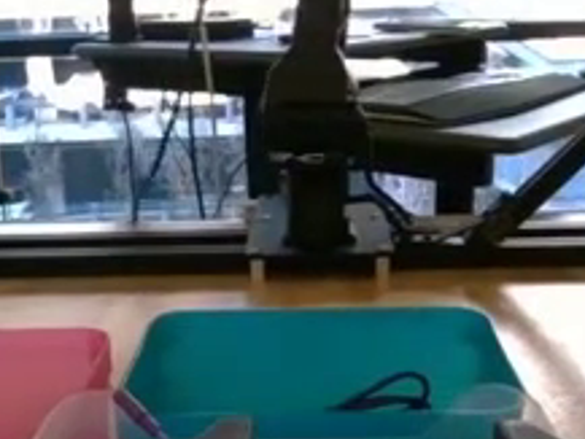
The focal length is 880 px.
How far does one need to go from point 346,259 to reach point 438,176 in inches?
12.95

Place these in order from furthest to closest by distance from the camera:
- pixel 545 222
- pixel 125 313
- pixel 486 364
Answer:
pixel 545 222
pixel 125 313
pixel 486 364

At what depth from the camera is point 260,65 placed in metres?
1.180

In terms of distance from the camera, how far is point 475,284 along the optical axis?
72.1cm

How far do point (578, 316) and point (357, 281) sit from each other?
0.182m

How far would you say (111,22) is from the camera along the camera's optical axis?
146.2cm

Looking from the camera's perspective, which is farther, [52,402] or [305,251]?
[305,251]

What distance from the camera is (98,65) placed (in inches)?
55.48

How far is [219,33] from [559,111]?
55.6 cm

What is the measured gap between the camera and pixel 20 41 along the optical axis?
11.419 ft

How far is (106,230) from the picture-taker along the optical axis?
33.33 inches

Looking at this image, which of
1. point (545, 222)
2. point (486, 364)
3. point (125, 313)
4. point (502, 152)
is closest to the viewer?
point (486, 364)

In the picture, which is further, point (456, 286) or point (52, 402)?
point (456, 286)

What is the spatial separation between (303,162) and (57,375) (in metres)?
0.333

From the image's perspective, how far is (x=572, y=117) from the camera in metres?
1.109

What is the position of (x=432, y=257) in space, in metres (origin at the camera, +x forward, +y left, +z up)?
(0.761, -0.122, -0.034)

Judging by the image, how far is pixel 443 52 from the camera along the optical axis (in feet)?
4.748

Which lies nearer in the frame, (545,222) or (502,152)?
(545,222)

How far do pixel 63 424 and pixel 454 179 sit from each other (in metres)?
0.748

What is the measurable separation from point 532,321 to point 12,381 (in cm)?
37.0

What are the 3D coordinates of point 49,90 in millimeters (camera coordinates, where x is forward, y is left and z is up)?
(3517, 962, 506)

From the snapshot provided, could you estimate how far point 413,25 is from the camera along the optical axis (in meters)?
1.492

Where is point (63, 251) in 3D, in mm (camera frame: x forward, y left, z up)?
(800, 210, -31)
